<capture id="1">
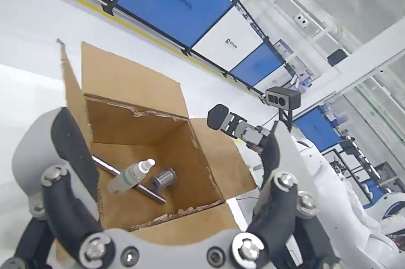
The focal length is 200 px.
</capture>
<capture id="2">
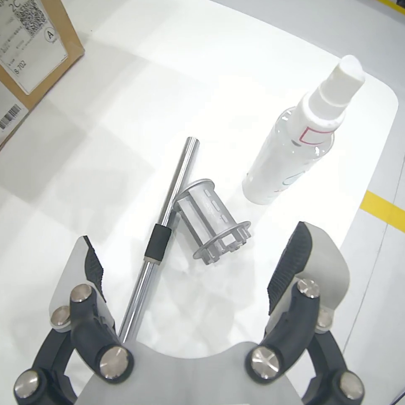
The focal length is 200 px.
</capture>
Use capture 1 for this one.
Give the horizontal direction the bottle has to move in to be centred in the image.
Right

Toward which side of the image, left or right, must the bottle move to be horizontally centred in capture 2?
Left

